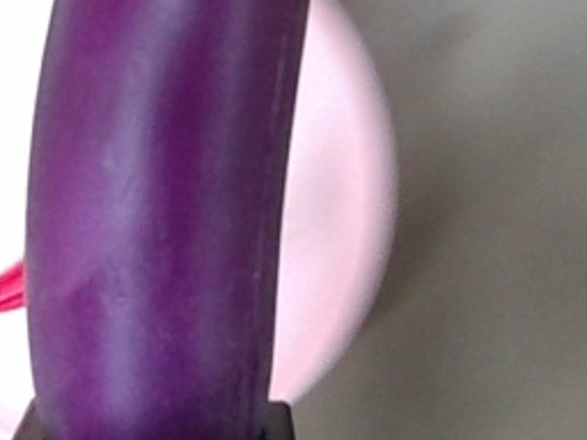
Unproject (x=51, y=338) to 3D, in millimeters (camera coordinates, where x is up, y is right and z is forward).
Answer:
(-16, -33, 122)

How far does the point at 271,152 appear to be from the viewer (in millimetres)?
121

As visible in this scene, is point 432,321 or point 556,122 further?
point 432,321

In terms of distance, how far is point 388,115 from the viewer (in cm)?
29.6

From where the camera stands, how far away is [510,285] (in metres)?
0.307

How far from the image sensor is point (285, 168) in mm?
127

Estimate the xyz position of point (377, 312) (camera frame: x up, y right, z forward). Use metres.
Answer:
(-0.031, 0.028, 0.314)

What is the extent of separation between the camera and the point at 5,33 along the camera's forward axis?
0.295 metres

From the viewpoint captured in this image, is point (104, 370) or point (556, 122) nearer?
point (104, 370)

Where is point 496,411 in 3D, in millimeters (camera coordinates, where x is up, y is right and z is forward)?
(-64, 68, 319)

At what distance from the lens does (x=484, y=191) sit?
300 millimetres

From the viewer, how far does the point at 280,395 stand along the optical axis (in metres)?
0.303

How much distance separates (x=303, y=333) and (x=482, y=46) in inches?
4.34

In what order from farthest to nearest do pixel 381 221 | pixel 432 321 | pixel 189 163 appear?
pixel 432 321, pixel 381 221, pixel 189 163

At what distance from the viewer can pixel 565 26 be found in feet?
0.927

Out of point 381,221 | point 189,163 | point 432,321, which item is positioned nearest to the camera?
point 189,163

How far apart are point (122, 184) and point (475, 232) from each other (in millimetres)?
209

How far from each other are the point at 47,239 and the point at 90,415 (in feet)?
0.081

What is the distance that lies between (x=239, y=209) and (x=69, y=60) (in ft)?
0.097

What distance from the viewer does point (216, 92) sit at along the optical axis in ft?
0.365

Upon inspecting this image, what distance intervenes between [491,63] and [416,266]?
0.073 metres
